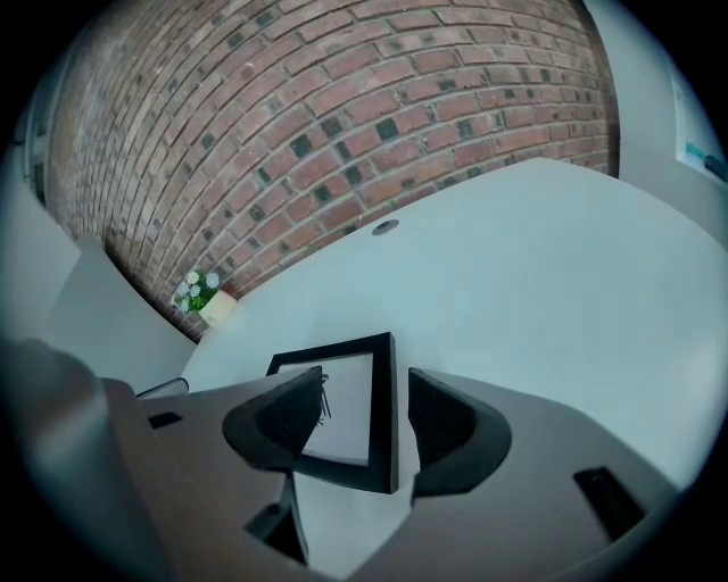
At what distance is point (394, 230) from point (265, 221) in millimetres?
335

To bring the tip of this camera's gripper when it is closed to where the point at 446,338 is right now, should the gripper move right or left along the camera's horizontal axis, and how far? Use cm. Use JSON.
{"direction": "right", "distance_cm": 7.9}

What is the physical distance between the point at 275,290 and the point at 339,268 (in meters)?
0.20

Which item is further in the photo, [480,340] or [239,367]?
[239,367]

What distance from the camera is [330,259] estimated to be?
1.173ft

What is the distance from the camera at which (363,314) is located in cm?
20.8

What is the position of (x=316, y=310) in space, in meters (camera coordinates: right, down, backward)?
(-0.073, 0.034, -0.256)

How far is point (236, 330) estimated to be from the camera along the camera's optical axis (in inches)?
14.33

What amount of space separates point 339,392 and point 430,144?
18.93 inches

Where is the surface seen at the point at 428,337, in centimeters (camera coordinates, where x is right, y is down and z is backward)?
(5.9, 4.4, -15.0)

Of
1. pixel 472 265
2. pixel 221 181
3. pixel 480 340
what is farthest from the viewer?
pixel 221 181

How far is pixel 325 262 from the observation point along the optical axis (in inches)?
14.19

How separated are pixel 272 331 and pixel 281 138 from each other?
405 mm

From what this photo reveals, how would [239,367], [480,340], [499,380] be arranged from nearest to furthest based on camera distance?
[499,380] < [480,340] < [239,367]

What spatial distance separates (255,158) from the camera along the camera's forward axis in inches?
11.81

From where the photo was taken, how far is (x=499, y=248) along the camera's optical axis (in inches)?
6.71

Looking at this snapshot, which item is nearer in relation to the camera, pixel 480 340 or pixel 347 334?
pixel 480 340

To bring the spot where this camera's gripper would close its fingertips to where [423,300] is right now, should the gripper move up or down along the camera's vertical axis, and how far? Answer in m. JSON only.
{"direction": "up", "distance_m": 0.040}

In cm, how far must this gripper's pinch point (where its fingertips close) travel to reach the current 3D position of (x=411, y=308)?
9.9

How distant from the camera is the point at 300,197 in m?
0.37

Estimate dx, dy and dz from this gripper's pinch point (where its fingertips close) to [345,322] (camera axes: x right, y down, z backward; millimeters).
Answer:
(-17, -11, -106)

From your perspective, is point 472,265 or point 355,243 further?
point 355,243

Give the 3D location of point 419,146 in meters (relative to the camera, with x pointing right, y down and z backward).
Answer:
(0.122, -0.317, -0.307)

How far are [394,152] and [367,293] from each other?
0.33 metres

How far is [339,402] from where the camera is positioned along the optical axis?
141 mm

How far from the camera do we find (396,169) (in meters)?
0.34

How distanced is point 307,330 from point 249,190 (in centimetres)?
38.1
